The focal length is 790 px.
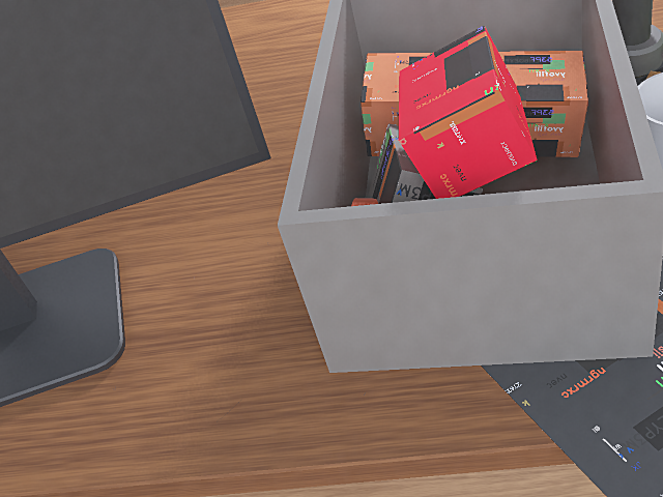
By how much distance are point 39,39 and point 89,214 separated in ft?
0.548

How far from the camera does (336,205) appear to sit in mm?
682

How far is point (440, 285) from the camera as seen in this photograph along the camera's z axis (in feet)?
1.899

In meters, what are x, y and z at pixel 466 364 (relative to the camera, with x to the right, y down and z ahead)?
(0.110, 0.095, 0.641)

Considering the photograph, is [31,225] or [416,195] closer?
[416,195]

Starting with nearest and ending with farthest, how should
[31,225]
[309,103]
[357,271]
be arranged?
[357,271] < [309,103] < [31,225]

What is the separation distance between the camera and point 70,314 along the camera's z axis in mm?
779

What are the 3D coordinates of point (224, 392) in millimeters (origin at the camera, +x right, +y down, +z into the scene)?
(-91, 123, 679)

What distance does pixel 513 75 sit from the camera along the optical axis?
71.2 centimetres

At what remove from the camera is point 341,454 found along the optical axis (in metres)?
0.610

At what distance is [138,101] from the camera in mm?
656

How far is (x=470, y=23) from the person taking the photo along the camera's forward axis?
0.827 m

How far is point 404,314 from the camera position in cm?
60.6

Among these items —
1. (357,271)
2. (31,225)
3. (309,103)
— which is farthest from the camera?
(31,225)

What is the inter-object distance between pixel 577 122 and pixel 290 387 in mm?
346

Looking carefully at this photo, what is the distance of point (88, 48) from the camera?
61.8 cm

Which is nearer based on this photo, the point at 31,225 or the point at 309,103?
the point at 309,103

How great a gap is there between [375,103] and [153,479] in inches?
14.62

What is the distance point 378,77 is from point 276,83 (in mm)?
325

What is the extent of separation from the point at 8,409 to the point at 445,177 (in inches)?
17.41

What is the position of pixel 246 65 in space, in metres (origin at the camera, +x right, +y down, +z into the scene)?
(-0.116, -0.248, 1.082)

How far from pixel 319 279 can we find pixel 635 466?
26.1cm

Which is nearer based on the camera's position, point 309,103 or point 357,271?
point 357,271
